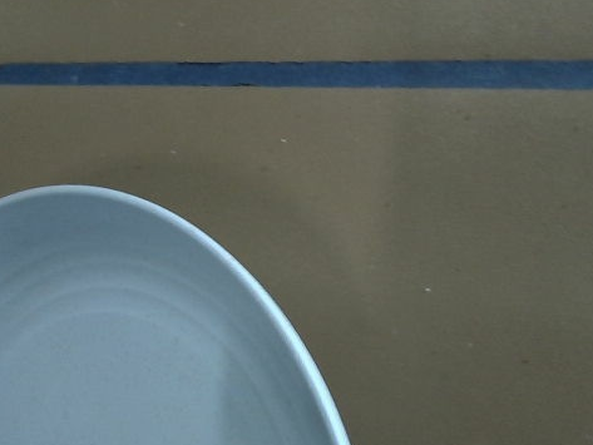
1. Is the spot at x=558, y=182 nearer the camera than the spot at x=295, y=127 is? (yes/no)
Yes
2. The spot at x=295, y=127 is how far from the spot at x=316, y=206?
1.2 in
3. Please tell me the depth of the spot at x=248, y=251 as seen from the camera.
8.5 in
4. How far off is the spot at x=31, y=226 from whoever took this picture?
8.4 in
